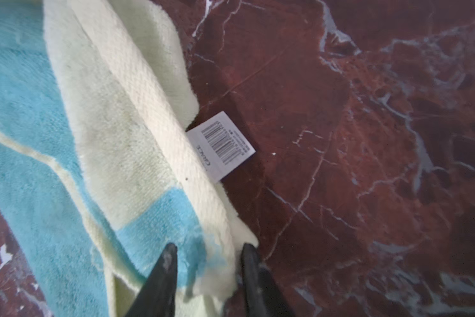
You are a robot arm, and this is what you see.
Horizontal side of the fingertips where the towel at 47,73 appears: left
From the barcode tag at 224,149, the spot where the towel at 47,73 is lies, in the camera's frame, 8 centimeters left, 4 centimeters up and 3 centimeters back.
